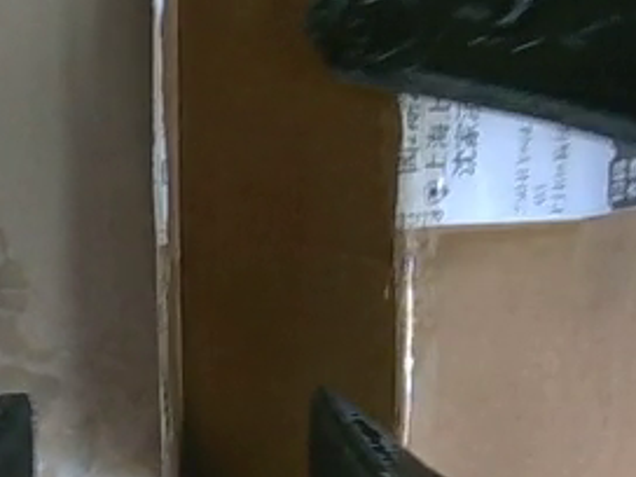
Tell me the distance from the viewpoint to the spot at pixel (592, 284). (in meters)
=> ~0.166 meters.
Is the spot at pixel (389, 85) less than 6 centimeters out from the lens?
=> No.
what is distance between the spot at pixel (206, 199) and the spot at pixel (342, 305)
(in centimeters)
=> ~4.1 centimeters.
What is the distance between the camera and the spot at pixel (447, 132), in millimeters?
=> ~142 millimeters.
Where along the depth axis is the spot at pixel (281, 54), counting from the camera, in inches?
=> ~6.2 inches.
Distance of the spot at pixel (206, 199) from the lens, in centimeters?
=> ~17.7 centimeters.
